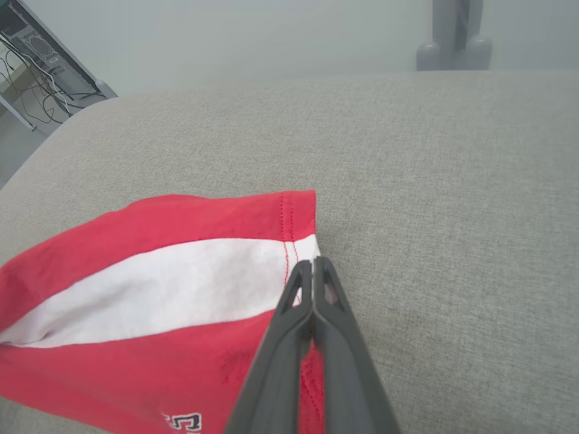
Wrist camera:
[INFO] dist the surface at column 132, row 289 to the surface at column 163, row 122: 10.7 in
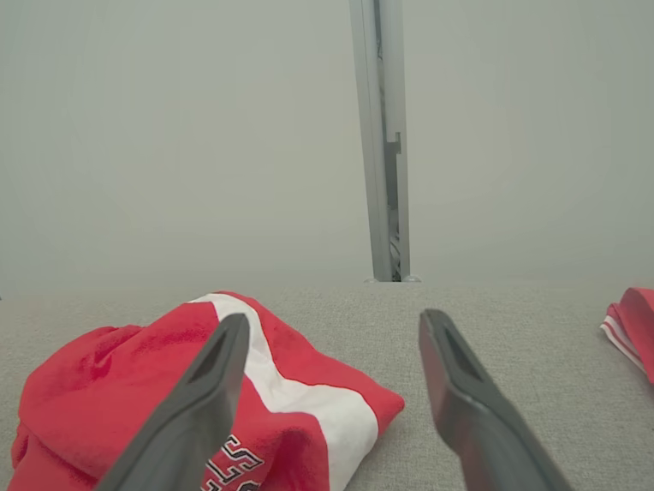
[INFO] dist the surface at column 594, row 420 to the surface at column 475, row 156: 20.2 in
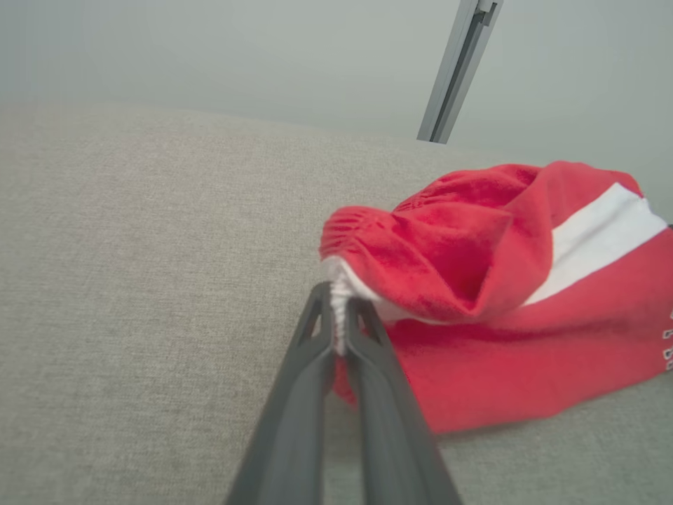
[INFO] dist the surface at column 200, row 141 to the surface at column 553, row 220: 10.7 in
